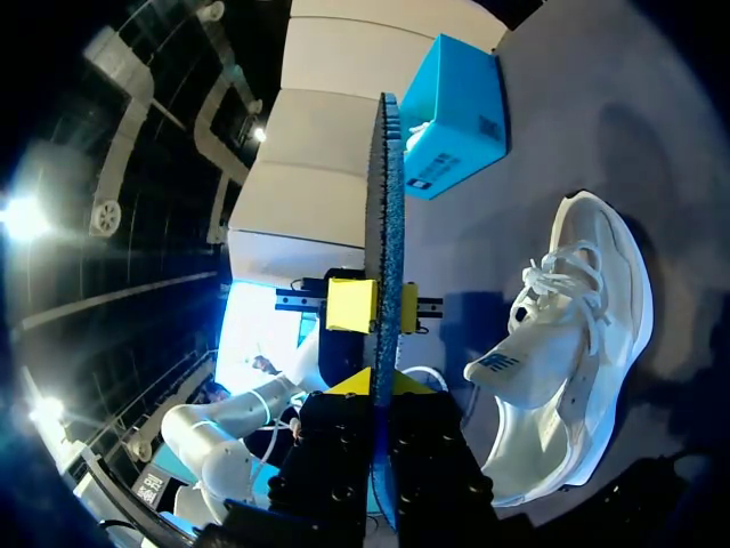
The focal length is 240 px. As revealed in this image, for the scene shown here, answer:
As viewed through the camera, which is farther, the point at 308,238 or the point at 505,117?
the point at 308,238

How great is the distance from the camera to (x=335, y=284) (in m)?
0.115

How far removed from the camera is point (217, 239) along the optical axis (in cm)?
460.7

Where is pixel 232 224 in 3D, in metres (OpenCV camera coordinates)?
(-1.153, -0.438, 1.567)

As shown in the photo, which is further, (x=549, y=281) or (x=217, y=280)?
(x=217, y=280)

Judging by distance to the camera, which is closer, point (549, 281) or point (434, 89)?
point (549, 281)

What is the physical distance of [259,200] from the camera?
65.10 inches

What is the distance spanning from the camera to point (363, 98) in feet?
5.825

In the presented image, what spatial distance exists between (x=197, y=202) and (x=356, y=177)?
4.127 m

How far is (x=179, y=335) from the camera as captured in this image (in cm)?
377.6

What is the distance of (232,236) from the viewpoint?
1.597 meters

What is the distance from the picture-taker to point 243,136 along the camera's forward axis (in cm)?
417.9

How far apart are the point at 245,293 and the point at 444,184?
173.4cm

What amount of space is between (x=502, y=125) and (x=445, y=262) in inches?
12.70

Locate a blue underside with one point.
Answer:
(388, 216)

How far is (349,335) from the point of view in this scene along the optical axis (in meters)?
0.196

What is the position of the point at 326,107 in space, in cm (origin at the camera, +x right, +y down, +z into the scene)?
(-49.3, -157.1, 173.0)

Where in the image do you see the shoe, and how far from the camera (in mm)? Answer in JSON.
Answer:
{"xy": [570, 343], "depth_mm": 113}

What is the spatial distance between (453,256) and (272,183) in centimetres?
176.7
